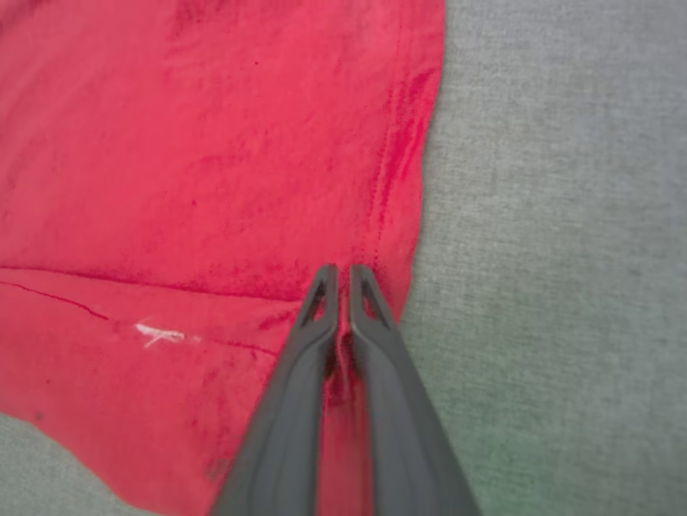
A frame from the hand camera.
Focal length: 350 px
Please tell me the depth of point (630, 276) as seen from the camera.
4.3in
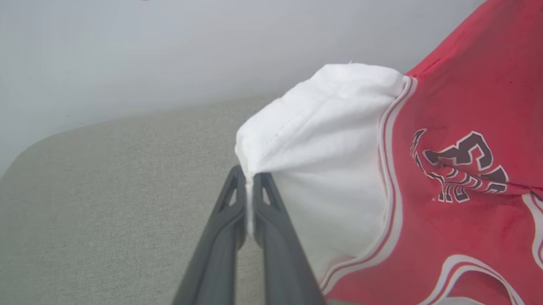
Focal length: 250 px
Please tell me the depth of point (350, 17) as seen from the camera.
23.8in
